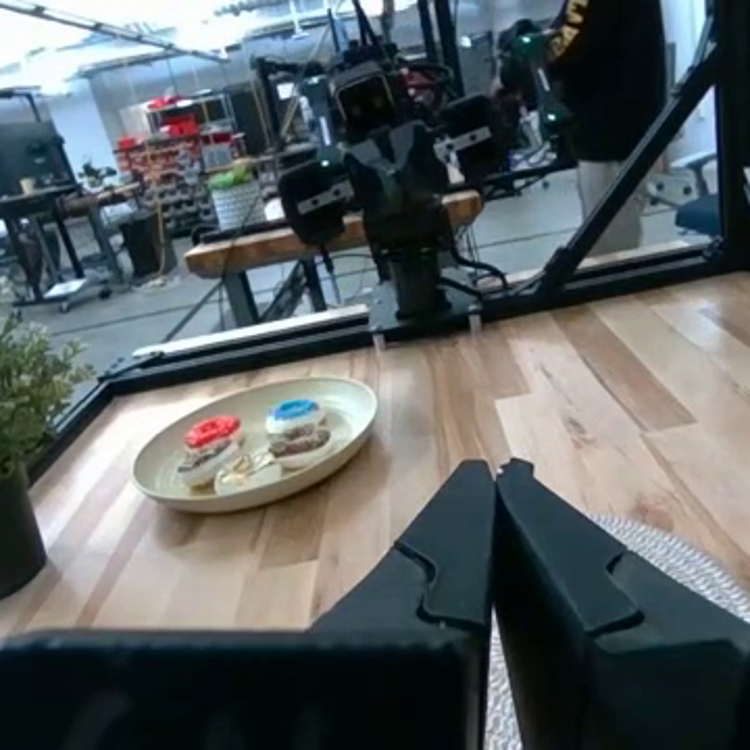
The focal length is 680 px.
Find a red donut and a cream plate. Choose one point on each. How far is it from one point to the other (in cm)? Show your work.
Red donut: pixel (217, 428), depth ~ 57.9 cm
Cream plate: pixel (346, 398), depth ~ 61.4 cm
Difference in the image plane ~ 10.9 cm
Depth difference = 61.4 - 57.9 = 3.5 cm
Distance = sqrt(difference in the image plane**2 + depth difference**2) = sqrt(10.9**2 + 3.5**2) = 11.4 cm
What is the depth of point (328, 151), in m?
0.563
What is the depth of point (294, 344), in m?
0.814
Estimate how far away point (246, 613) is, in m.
0.374
